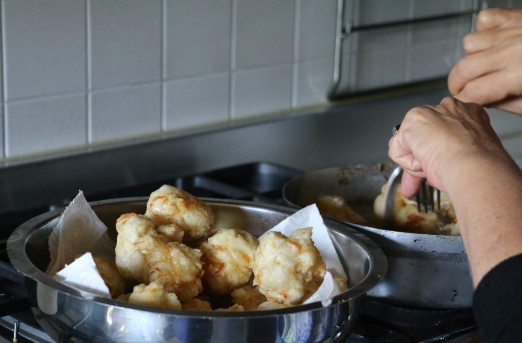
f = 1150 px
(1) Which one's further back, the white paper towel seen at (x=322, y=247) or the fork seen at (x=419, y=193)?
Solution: The fork
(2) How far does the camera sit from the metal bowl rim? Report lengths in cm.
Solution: 91.6 cm
